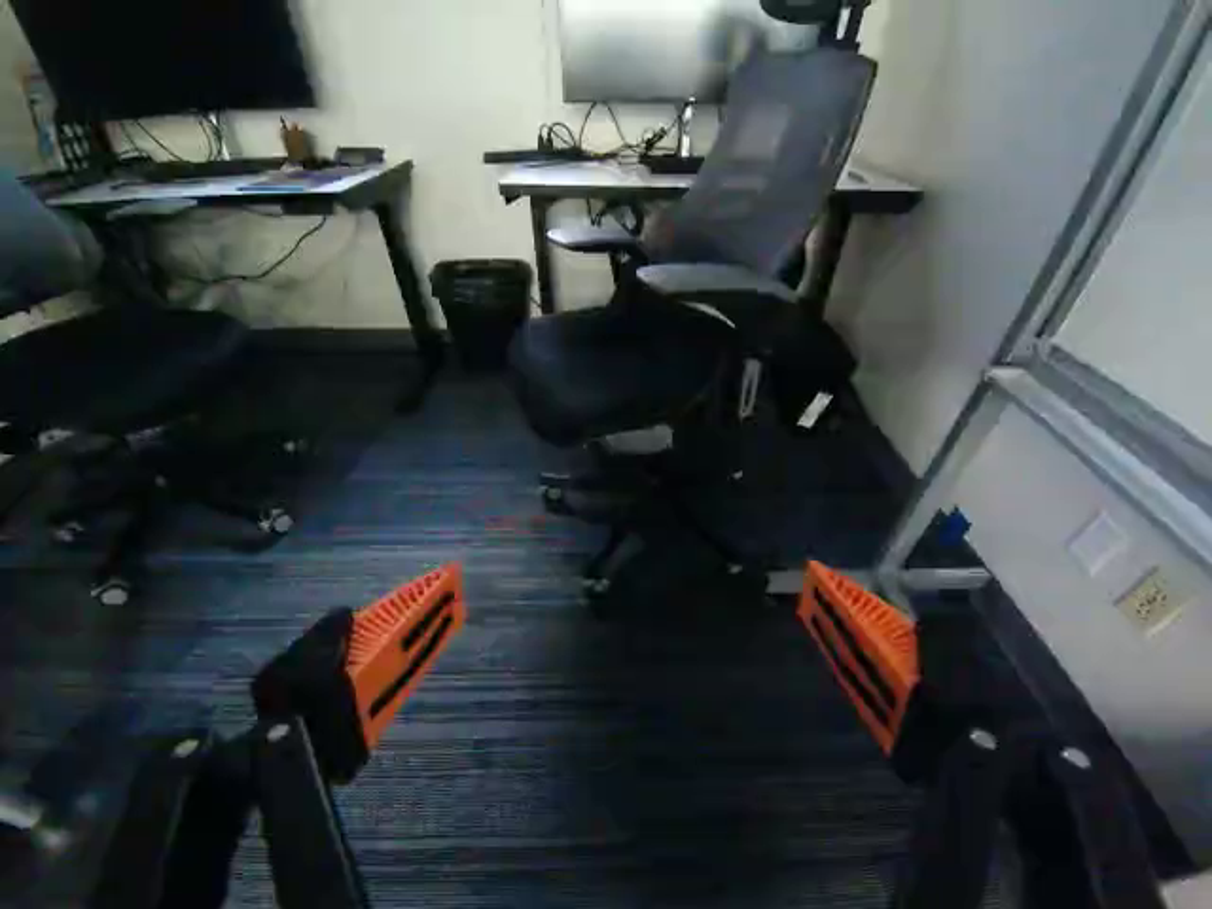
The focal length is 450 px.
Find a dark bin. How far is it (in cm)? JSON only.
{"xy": [481, 294], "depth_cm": 174.3}
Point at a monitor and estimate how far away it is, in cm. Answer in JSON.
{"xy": [247, 42], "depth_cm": 128.0}
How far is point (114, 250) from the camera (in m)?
1.079
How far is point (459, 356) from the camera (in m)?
2.029
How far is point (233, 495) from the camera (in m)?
1.361
